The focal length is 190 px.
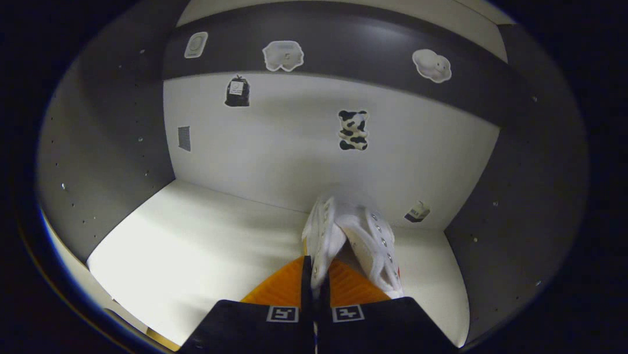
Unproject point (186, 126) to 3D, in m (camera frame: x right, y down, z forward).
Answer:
(-0.189, -0.083, 0.217)

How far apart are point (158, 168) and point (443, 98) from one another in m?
0.426

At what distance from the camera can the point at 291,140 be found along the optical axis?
210mm

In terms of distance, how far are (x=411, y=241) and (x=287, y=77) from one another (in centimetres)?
30.0

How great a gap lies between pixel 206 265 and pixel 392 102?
0.952ft

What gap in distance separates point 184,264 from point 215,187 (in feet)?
0.501

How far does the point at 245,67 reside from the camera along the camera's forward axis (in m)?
0.164

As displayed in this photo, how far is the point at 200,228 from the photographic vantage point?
0.211 m

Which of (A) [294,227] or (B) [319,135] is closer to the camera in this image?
(B) [319,135]

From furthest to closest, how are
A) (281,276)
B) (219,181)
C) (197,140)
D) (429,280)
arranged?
(219,181) > (197,140) > (429,280) > (281,276)

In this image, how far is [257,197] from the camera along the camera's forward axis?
26.7 centimetres

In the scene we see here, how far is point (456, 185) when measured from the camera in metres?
0.203

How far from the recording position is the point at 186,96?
0.620ft

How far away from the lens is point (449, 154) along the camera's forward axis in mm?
183

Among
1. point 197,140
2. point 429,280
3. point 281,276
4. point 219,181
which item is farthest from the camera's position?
point 219,181

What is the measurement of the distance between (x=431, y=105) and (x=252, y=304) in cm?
24.2

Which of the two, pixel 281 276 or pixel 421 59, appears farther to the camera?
pixel 421 59

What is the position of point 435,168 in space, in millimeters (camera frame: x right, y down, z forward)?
(154, -11, 198)

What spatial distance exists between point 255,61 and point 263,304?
0.787 ft

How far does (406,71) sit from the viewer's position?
14.3cm

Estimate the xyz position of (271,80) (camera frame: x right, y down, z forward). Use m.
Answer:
(-0.046, -0.119, 0.171)

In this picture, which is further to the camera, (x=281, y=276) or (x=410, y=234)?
(x=410, y=234)

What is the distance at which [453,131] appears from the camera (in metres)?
0.166
